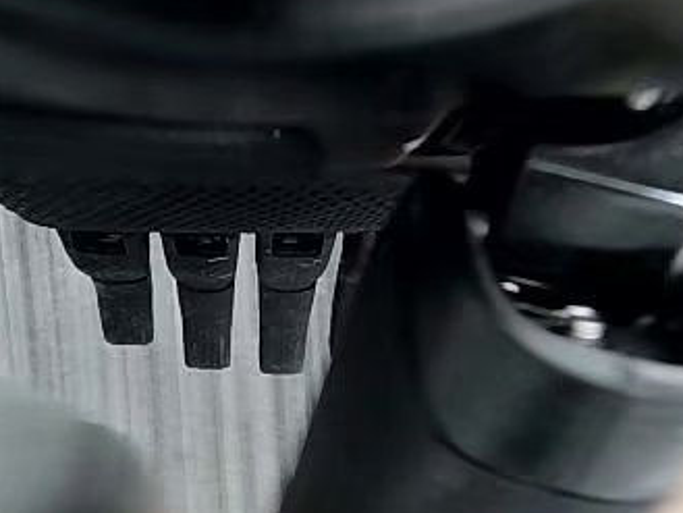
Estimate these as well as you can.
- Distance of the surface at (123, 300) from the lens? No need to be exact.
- 0.15m, roughly.
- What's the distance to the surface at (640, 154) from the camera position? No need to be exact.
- Approximately 0.06m.
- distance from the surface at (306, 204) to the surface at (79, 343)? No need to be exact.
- That's roughly 0.60m.
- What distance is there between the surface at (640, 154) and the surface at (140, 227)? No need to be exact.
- 0.06m or so.
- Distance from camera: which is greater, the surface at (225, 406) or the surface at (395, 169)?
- Probably the surface at (225, 406).
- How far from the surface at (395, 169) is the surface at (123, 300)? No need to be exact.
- Around 0.10m.
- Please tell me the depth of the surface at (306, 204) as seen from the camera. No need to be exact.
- Somewhere near 0.08m.
